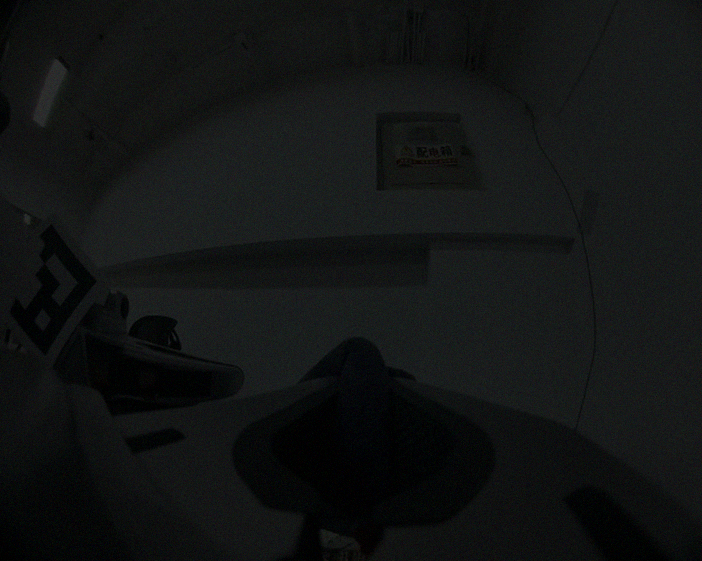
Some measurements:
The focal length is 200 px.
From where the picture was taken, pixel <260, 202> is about 84.4 centimetres away.
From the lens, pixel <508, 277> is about 62.1 centimetres away.
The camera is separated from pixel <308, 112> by 99.9 centimetres.
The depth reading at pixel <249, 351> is 86.1 centimetres.
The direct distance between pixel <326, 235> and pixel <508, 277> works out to 71.0 centimetres.
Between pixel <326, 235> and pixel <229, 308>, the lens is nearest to pixel <326, 235>.
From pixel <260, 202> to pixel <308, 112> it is 70.8 centimetres.
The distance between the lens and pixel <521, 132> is 70.6 centimetres.
